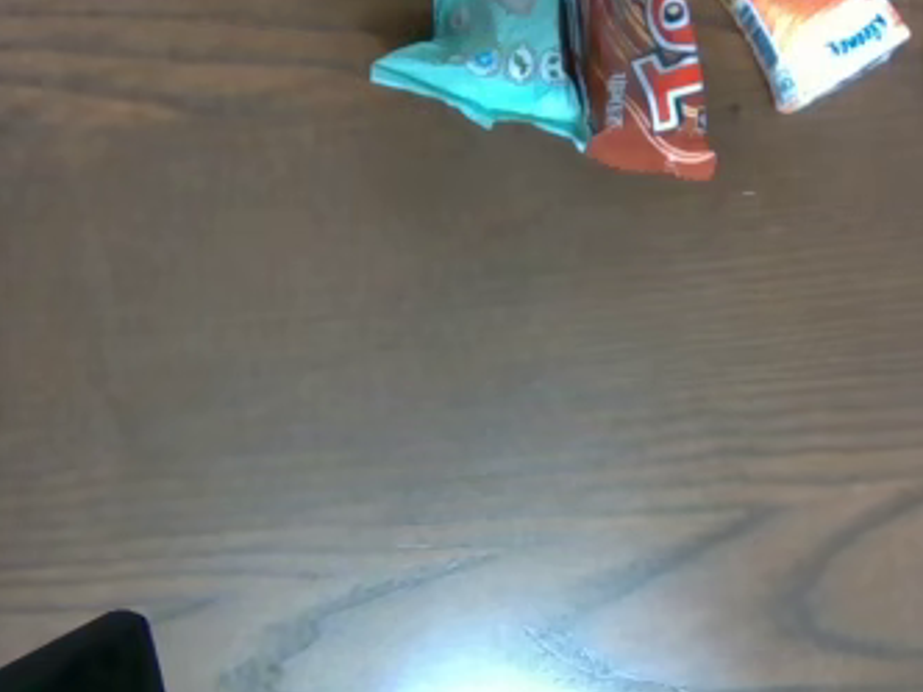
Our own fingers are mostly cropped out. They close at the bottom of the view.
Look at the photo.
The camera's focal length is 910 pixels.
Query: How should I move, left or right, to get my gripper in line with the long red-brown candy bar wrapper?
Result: right
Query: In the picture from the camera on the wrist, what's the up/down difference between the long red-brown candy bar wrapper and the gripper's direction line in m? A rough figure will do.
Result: 0.03 up
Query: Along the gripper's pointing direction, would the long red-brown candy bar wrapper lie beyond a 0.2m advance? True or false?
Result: True
